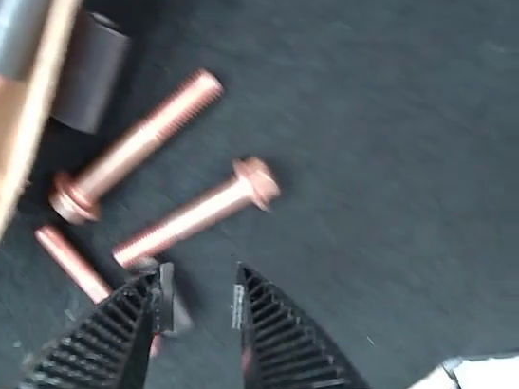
Give an estimate of the overall length of the loose sleeve. Round it.
0.04 m
Is the loose sleeve small enough across to fit a 0.027 m opening? Answer yes or no.
Yes
